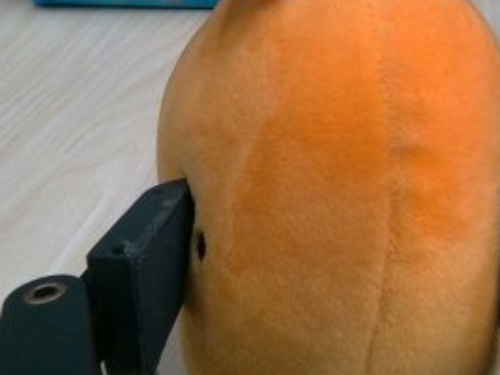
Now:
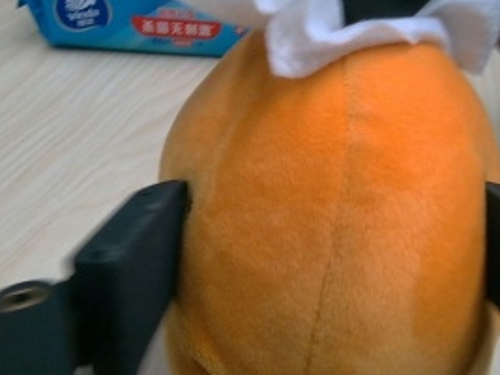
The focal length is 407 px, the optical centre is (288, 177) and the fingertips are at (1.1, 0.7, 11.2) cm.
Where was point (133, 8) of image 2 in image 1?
out of view
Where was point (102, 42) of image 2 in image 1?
out of view
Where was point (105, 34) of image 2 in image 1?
out of view
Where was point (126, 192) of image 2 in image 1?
[121, 150]
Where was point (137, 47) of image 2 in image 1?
[126, 2]
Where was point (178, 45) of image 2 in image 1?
out of view
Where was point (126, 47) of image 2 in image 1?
[114, 3]
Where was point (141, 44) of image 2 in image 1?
out of view
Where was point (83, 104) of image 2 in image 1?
[73, 63]
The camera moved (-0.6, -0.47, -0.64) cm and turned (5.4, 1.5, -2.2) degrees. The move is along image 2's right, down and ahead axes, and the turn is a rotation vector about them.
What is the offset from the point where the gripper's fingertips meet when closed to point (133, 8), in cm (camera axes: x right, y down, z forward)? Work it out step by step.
Same point in image 1: out of view, so can't triangulate
Estimated depth ≈ 27.3 cm
Right of the camera = (x - centre x) · depth / focal length = (133 - 288) · 27.3 / 407 = -10.4 cm
Down from the camera = (y - centre y) · depth / focal length = (8 - 177) · 27.3 / 407 = -11.3 cm
Offset = (right, down, depth) - fingertips = (-10.4, -11.3, 27.3) - (1.1, 0.7, 11.2) = (-11.5, -12.0, 16.1) cm
If I closed now, would that point be between the fingertips? no
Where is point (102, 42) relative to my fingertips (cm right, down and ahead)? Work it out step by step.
Same point in image 1: out of view, so can't triangulate
Estimated depth ≈ 28.5 cm
Right of the camera ≈ -13.2 cm
Down from the camera ≈ -9.6 cm
Offset = (right, down, depth) - fingertips = (-13.2, -9.6, 28.5) - (1.1, 0.7, 11.2) = (-14.3, -10.3, 17.3) cm
If I closed now, would that point be between the fingertips? no
